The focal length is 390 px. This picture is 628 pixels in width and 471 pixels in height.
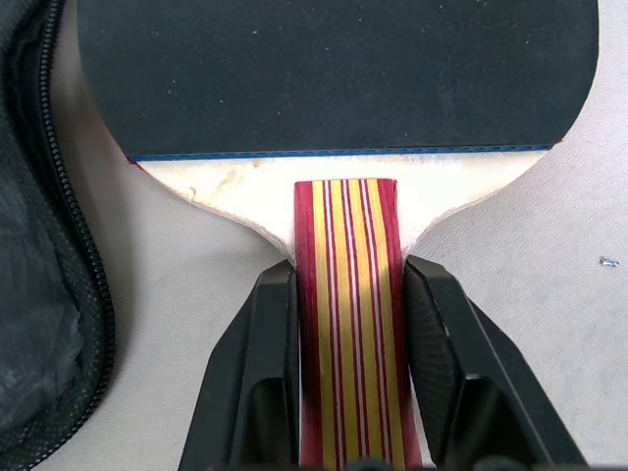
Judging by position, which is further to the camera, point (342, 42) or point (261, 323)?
point (342, 42)

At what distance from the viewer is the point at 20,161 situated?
106 mm

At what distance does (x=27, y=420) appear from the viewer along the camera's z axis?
102 millimetres

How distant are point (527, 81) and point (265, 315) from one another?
9.4 centimetres

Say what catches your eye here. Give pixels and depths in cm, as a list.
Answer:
- table tennis paddle (334, 79): 10.0 cm

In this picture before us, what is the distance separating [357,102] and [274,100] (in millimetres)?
22

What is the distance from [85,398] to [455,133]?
0.121 m

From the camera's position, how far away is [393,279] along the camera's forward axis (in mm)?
84

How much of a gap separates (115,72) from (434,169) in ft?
0.283

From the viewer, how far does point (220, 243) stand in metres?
0.114

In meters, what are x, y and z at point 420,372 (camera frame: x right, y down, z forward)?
(0.022, 0.027, 0.076)

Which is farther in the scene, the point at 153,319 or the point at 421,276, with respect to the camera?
the point at 153,319

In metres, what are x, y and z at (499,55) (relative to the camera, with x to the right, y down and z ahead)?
(0.052, -0.049, 0.103)

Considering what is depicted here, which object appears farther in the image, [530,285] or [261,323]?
[530,285]

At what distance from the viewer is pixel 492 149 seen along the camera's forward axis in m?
0.102

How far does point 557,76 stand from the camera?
104mm

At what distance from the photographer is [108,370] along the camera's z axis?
0.347 ft

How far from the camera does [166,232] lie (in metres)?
0.114
